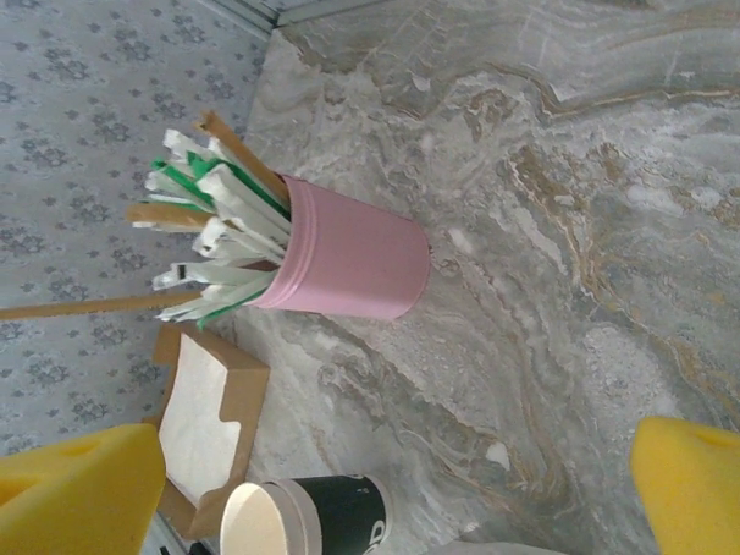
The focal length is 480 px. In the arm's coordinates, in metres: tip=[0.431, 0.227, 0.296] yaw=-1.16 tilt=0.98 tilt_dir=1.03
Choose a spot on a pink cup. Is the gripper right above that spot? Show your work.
Pink cup: pixel (357, 258)
Spot straight below the gripper: (688, 414)
Error right in the picture ≈ -0.193 m
Error up in the picture ≈ 0.120 m
Picture right, in the arm's axes = (cos(yaw), sin(yaw)) = (cos(-1.16), sin(-1.16)) = (0.399, -0.917)
Picture up, in the arm's axes = (-sin(yaw), cos(yaw)) = (0.917, 0.399)
Move = error right * picture right + error up * picture up = -0.193 * (0.399, -0.917) + 0.120 * (0.917, 0.399) = (0.033, 0.225) m
New position = tip + move = (0.431, 0.227) + (0.033, 0.225) = (0.464, 0.452) m
Length of the move = sqrt(0.033^2 + 0.225^2) = 0.227 m
Lined up (within 0.02 m)? 0.227 >= 0.02, so no
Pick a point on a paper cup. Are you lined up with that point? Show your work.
Paper cup: pixel (335, 515)
Spot straight below the gripper: (688, 414)
Error right in the picture ≈ -0.244 m
Error up in the picture ≈ -0.074 m
Picture right, in the arm's axes = (cos(yaw), sin(yaw)) = (cos(-1.16), sin(-1.16)) = (0.399, -0.917)
Picture up, in the arm's axes = (-sin(yaw), cos(yaw)) = (0.917, 0.399)
Move = error right * picture right + error up * picture up = -0.244 * (0.399, -0.917) + (-0.074) * (0.917, 0.399) = (-0.165, 0.194) m
New position = tip + move = (0.431, 0.227) + (-0.165, 0.194) = (0.266, 0.421) m
Length of the move = sqrt((-0.165)^2 + 0.194^2) = 0.255 m
Lined up (within 0.02 m)? 0.255 >= 0.02, so no
